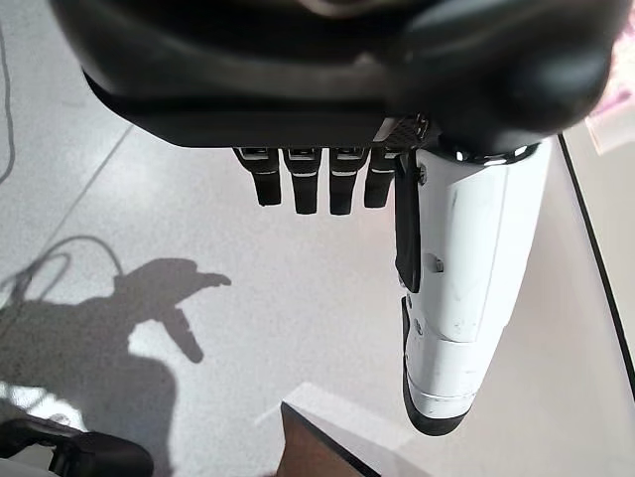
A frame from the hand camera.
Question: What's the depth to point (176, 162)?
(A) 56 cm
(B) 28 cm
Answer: (A)

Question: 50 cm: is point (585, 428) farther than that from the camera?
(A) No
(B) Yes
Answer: (B)

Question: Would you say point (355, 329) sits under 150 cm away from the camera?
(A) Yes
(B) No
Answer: (A)

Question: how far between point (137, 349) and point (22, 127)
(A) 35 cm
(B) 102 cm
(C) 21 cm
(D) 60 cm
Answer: (A)

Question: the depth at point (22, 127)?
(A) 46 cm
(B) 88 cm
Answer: (A)

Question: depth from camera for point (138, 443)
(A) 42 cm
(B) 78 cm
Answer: (A)

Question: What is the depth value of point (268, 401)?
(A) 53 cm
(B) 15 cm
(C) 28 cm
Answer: (A)

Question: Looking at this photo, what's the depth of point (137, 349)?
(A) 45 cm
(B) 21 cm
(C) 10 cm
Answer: (A)

